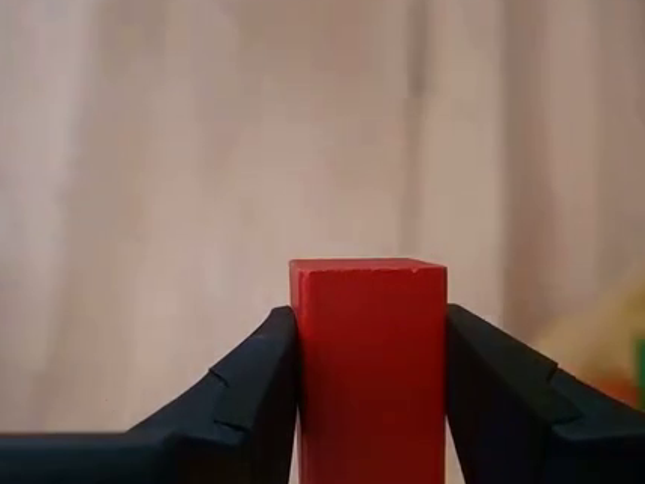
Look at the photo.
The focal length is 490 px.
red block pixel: (369, 373)
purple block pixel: No purple block in this image
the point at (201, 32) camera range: 29 centimeters
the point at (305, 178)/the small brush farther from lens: Not visible
